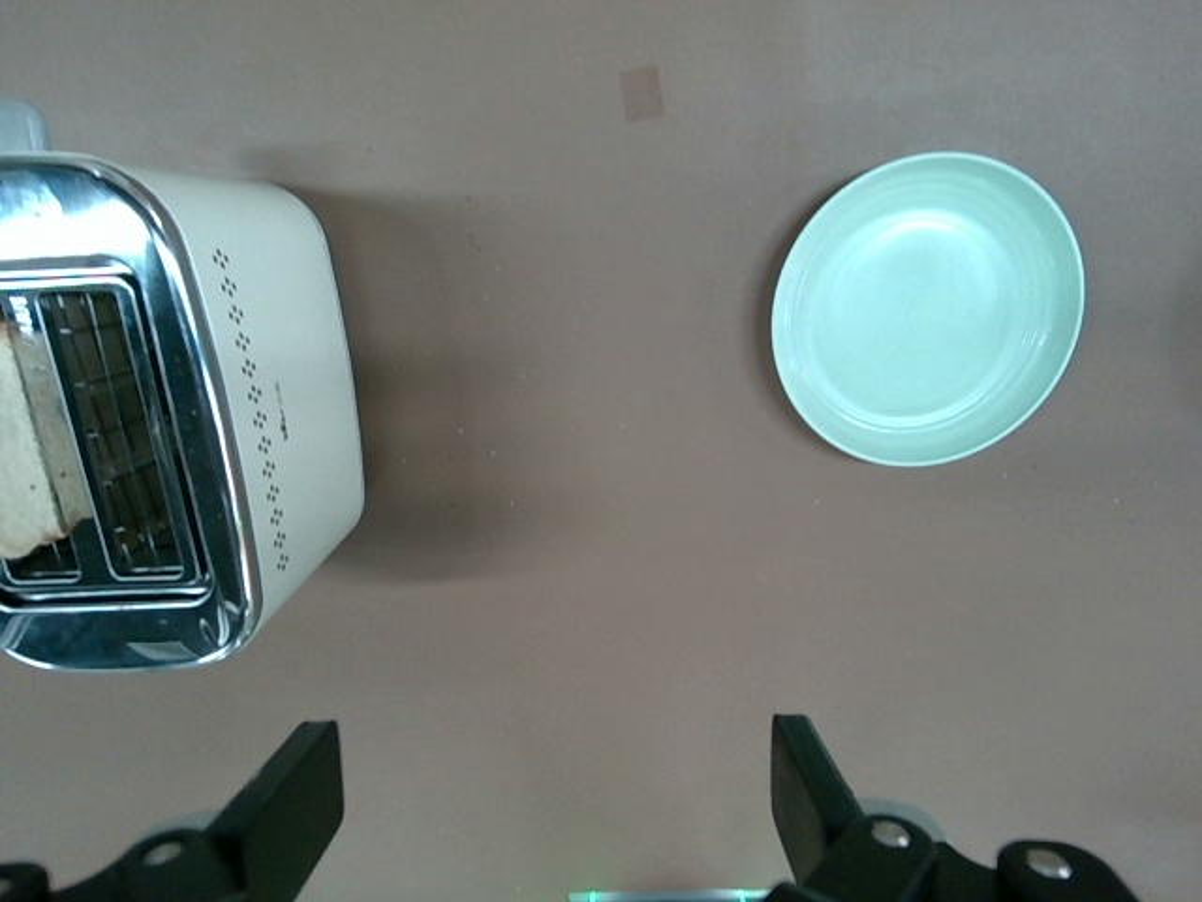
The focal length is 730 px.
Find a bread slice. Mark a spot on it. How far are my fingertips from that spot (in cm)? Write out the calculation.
Where the fingertips would meet: at (561, 734), depth ≈ 16.4 cm
Bread slice: at (44, 487), depth ≈ 33.5 cm
Forward = object depth - fingertip depth = 33.5 - 16.4 = 17.1 cm
Right of the fingertips ≈ -25.1 cm
Down from the fingertips ≈ -4.9 cm
Straight-line distance = √(forward² + right² + down²) = √(17.1² + (-25.1)² + (-4.9)²) = 30.8 cm
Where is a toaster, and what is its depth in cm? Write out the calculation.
Pixel: (181, 427)
Edge pixels: (182, 175), (182, 666)
Apparent size = 666 - 175 = 491 px
Actual size ≈ 24.2 cm
Depth = focal length × actual size / apparent size = 730 × 24.2 / 491 = 36.0 cm
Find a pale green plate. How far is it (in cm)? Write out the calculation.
Pixel: (928, 309)
Edge pixels: (811, 426), (1045, 192)
Apparent size = √((1045 - 811)² + (426 - 192)²) = 331 px
Actual size ≈ 19.9 cm
Depth = focal length × actual size / apparent size = 730 × 19.9 / 331 = 43.9 cm
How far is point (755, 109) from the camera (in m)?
0.450
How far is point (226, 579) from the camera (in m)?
0.356
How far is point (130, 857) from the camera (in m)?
0.103
